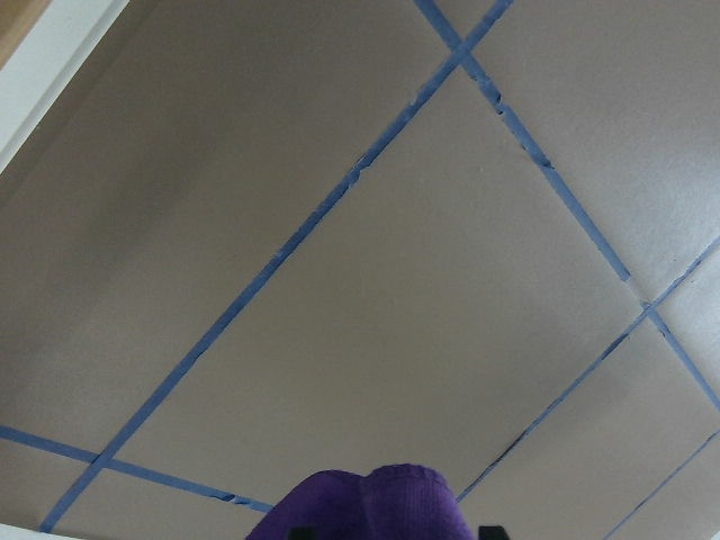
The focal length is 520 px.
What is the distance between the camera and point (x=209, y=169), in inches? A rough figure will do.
13 in

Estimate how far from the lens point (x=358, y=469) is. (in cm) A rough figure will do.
52 cm

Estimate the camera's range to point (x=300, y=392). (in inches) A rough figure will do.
17 in

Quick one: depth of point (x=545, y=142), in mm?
416 mm

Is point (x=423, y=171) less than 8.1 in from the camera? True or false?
false

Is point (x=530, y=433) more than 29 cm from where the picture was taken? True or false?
true

